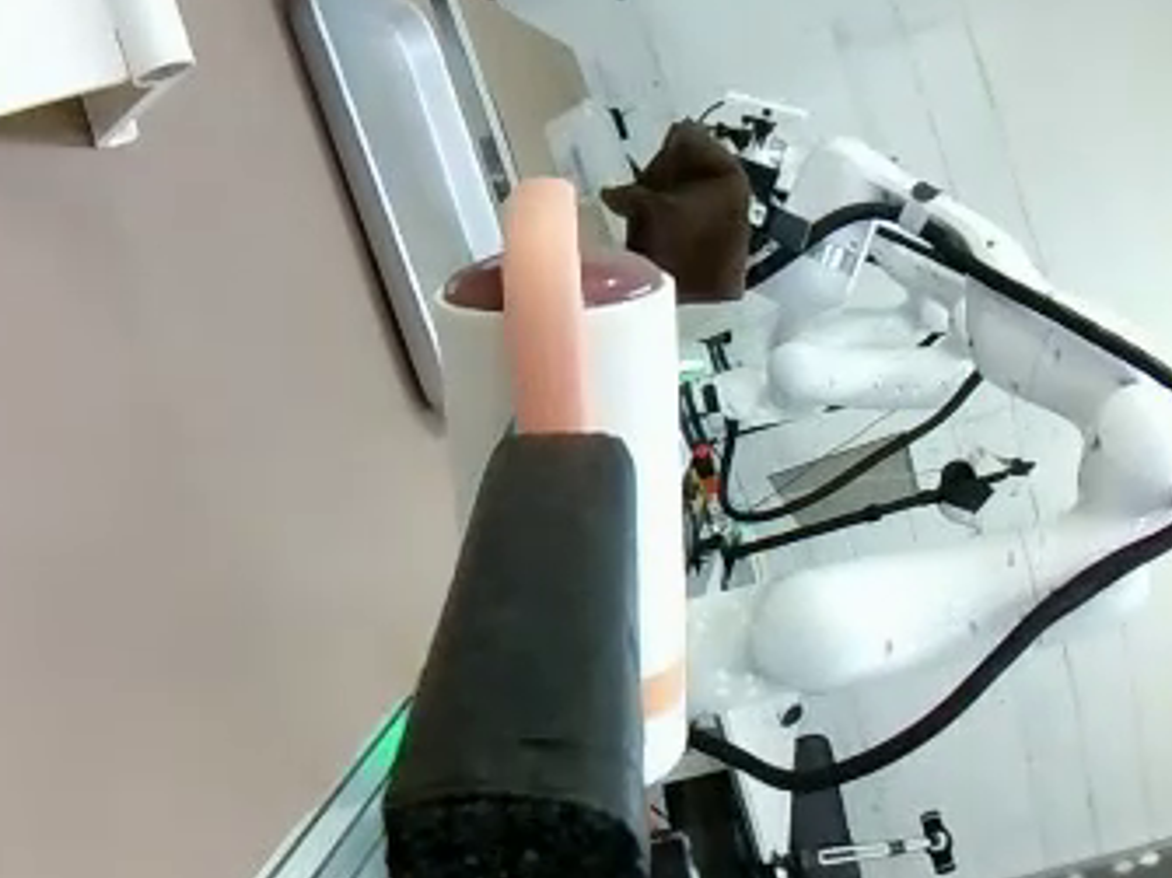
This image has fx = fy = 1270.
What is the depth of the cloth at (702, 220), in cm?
101.8
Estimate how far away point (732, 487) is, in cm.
278.7
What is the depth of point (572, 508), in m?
0.134
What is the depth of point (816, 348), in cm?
217.1
